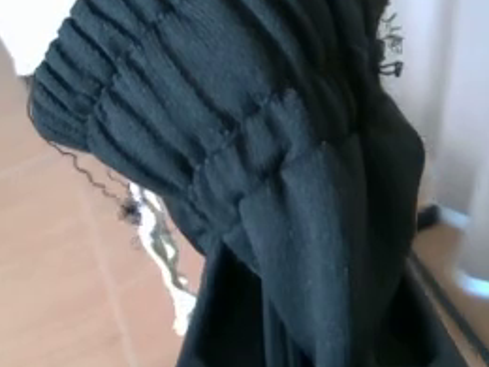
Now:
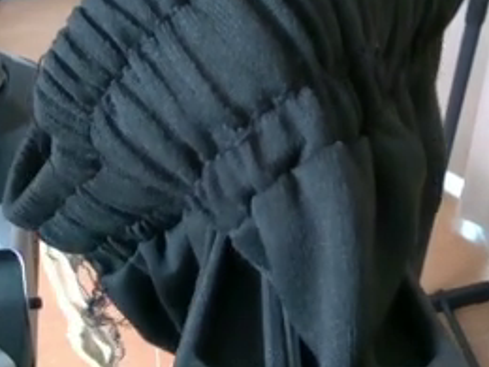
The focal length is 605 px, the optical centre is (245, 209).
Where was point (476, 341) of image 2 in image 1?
[434, 264]
